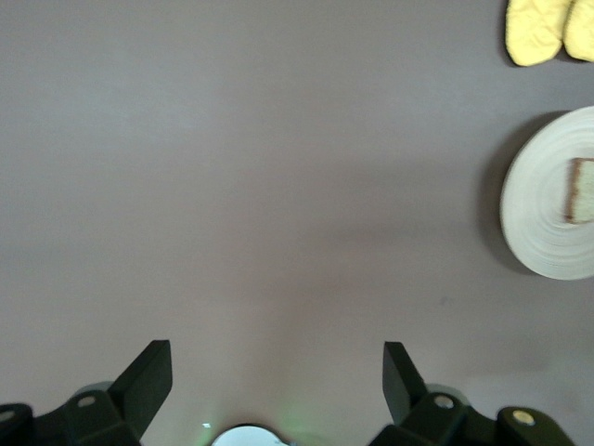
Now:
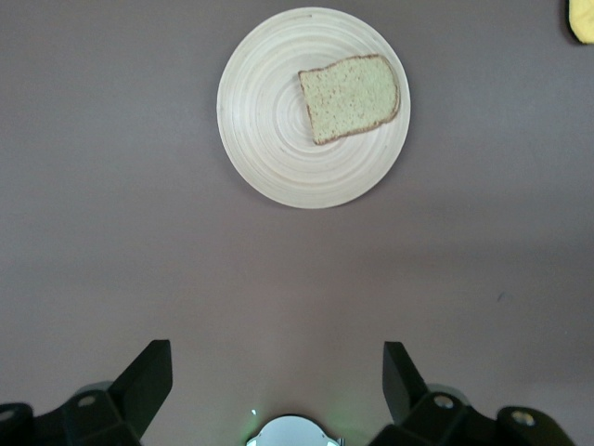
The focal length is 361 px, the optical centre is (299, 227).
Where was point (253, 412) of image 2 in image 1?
[206, 425]
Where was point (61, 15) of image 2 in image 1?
out of view
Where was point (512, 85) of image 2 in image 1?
[456, 100]
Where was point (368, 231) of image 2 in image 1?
[319, 242]
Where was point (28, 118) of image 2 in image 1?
out of view
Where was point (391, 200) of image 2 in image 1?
[342, 211]
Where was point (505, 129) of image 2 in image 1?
[449, 143]
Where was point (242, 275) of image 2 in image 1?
[191, 290]
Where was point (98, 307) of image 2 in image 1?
[28, 330]
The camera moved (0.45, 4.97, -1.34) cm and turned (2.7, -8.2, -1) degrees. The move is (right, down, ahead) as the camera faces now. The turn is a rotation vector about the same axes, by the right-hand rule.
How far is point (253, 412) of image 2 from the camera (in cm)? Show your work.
Same point in image 1: (206, 425)
Lens distortion: small
With the camera's turn undone = (206, 425) rotated by (-2.7, 8.2, 1) degrees = (254, 441)
Parallax in y = 441 - 412 = 29 px
Pixels from centre = 441 - 227 = 214 px
Depth = (focal length * move down - pixels from centre * move ahead) / parallax = (361 * 4.97 - 214 * (-1.34)) / 29 = (1794.17 - (-286.76)) / 29 = 2080.93 / 29 = 71.8 cm
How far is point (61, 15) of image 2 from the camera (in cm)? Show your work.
Same point in image 1: out of view, so can't triangulate
Depth by eye ~ 58.8 cm
